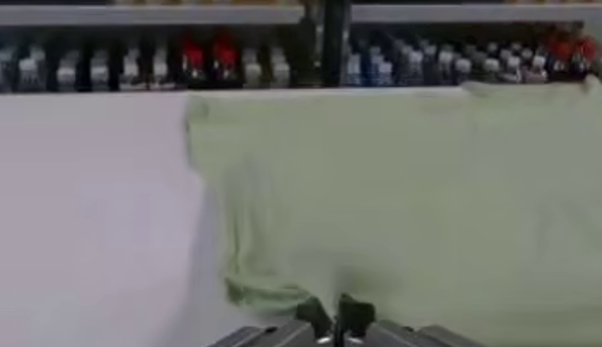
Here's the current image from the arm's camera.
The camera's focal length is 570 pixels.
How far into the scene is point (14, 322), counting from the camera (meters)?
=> 0.328
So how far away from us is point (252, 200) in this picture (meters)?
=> 0.446
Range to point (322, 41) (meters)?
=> 1.261
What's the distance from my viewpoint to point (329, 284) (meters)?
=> 0.360
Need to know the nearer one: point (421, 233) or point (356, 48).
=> point (421, 233)
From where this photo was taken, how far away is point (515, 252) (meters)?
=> 0.401
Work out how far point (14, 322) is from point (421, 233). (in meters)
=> 0.277
